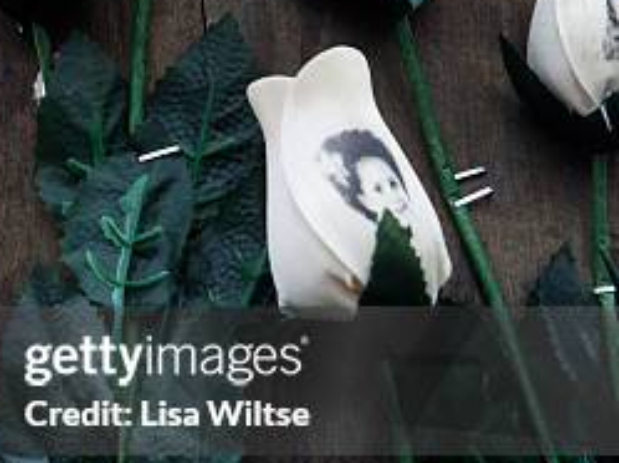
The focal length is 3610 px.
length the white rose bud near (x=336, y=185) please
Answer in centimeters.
About 5.7 centimetres
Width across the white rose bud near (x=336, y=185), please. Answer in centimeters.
About 3.4 centimetres
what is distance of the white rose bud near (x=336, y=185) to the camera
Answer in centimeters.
About 82.4 centimetres
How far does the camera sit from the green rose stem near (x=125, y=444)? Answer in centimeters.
About 83.2 centimetres
